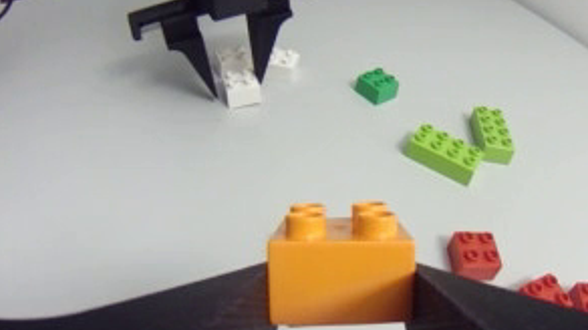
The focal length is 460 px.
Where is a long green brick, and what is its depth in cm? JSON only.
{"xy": [439, 151], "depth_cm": 39.0}
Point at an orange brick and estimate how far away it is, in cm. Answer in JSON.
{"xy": [341, 258], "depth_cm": 9.2}
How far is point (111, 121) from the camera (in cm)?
37.9
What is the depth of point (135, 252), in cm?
28.5
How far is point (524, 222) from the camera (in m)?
0.368
